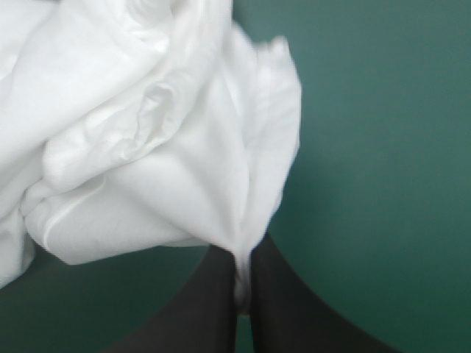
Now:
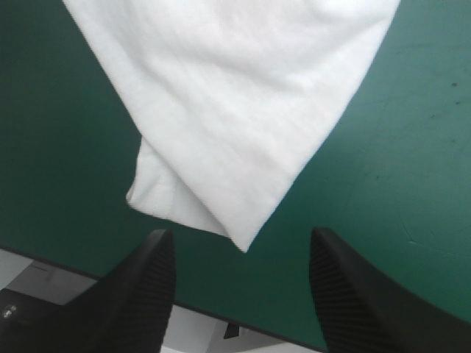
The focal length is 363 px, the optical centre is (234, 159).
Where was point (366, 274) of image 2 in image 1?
on the gripper
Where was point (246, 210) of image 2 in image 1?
out of view
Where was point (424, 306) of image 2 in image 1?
on the gripper
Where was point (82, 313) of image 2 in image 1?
on the gripper
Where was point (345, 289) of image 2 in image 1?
on the gripper
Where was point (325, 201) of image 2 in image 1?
out of view
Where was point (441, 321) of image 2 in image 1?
on the gripper
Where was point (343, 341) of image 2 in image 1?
on the gripper
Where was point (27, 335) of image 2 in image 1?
on the gripper
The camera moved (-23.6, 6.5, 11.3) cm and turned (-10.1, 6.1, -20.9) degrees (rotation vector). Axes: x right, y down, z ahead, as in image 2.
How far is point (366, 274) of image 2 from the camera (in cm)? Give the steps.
Match in image 1: it moves with the camera, so can't triangulate
Depth by eye ≈ 8.7 cm
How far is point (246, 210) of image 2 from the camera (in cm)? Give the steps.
Match in image 1: out of view, so can't triangulate
Depth by eye ≈ 16.5 cm
